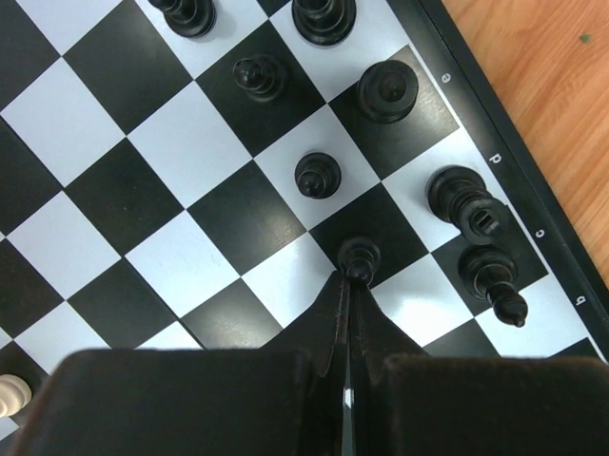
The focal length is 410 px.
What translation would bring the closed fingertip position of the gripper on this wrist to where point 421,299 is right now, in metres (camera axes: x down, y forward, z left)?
(0.007, 0.001, -0.027)

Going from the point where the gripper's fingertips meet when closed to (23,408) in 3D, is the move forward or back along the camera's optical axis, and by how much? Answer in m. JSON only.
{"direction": "forward", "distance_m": 0.041}

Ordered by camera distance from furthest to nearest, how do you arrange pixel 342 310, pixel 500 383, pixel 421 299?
pixel 421 299, pixel 342 310, pixel 500 383

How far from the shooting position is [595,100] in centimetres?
13.7

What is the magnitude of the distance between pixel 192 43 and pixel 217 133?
29mm

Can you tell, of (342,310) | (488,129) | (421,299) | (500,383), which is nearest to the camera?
(500,383)

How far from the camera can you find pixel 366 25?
0.13 metres

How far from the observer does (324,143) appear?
139 mm

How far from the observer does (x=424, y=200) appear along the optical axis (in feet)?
0.46

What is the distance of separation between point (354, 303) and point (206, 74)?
89 mm

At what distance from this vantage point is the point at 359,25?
127mm

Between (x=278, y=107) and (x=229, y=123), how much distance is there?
1.7cm

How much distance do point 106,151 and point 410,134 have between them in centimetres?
10.6

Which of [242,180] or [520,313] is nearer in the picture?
[520,313]

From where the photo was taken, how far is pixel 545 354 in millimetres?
149

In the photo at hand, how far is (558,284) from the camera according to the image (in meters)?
0.14

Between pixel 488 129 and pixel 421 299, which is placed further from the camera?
pixel 421 299

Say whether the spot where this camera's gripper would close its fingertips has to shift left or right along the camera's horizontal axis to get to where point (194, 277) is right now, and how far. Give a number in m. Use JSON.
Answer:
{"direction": "left", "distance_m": 0.057}

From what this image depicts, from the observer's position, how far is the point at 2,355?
0.601 feet

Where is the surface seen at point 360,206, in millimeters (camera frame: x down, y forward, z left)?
(-7, 143, -20)

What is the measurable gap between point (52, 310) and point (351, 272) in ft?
0.40

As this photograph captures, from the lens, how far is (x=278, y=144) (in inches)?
5.57

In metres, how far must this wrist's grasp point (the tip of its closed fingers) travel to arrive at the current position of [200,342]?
0.07

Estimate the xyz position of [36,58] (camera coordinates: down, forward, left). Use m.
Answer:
(-0.056, 0.146, 0.088)

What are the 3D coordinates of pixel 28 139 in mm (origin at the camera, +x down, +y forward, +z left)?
(-31, 155, 96)

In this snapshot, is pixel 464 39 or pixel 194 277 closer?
pixel 464 39

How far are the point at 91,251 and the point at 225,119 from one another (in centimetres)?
7.3
